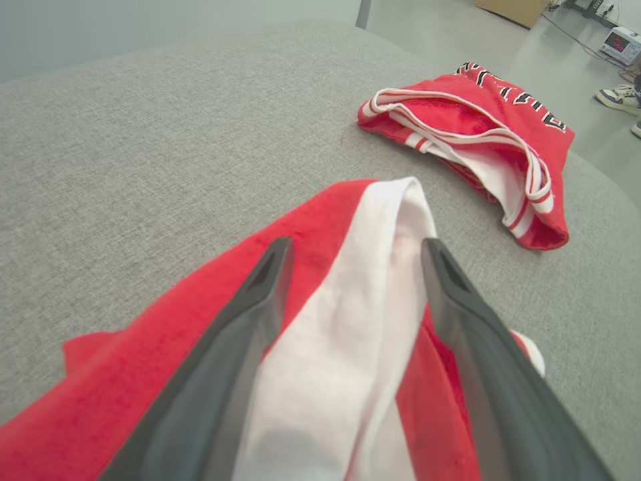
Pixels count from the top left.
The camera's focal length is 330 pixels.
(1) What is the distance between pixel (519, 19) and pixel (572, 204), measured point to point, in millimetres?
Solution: ~2572 millimetres
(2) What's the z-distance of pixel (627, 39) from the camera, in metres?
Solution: ~2.145 metres
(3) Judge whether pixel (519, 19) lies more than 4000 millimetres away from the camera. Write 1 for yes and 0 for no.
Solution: 0
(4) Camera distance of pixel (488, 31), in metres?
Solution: ~1.843 metres
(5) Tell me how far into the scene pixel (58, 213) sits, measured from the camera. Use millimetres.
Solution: ~156 millimetres
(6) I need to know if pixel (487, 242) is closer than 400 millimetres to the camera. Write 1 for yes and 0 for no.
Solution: 1
